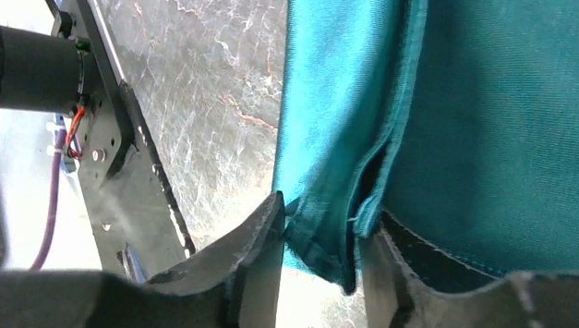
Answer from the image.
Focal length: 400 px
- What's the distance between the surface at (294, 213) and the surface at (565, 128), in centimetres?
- The direct distance between the surface at (294, 213) and the surface at (565, 128) works out to 8.7 cm.
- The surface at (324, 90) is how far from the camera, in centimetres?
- The depth of the surface at (324, 90) is 14.2 cm.
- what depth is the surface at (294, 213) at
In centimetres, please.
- The range from the camera to the surface at (294, 213) is 14.0 cm.
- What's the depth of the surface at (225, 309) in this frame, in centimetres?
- The surface at (225, 309) has a depth from the camera of 6.9 cm.
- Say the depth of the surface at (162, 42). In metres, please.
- The surface at (162, 42) sits 0.274 m from the camera.
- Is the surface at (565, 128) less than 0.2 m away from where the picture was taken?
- yes
